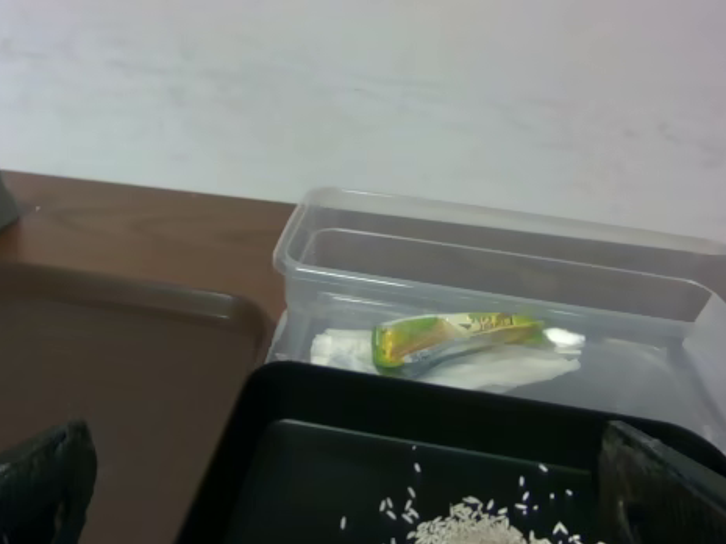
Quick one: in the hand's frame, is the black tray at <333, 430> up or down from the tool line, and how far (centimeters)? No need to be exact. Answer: 15 down
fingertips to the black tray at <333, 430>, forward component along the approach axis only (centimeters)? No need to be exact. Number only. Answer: 18
